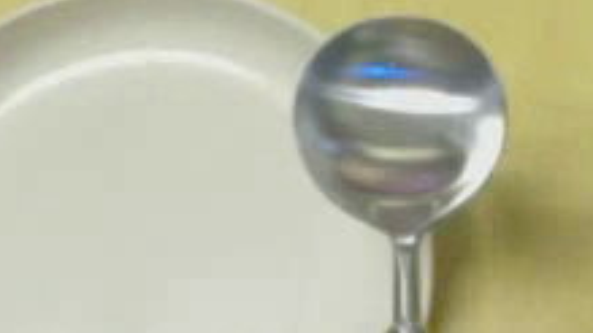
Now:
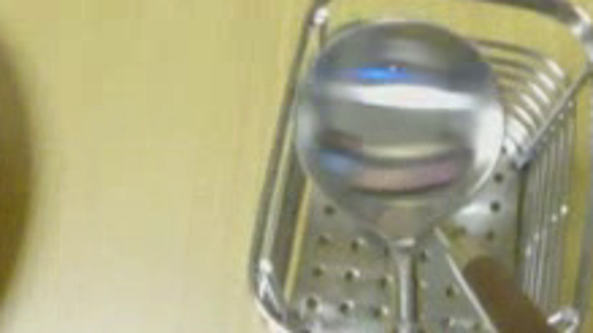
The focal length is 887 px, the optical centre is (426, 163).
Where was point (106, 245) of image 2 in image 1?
out of view
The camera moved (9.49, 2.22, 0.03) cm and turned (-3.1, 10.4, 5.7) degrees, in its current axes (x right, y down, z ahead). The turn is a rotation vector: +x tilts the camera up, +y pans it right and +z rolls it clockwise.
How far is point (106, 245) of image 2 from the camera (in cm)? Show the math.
Match in image 1: out of view, so can't triangulate
Depth by eye ≈ 29.0 cm
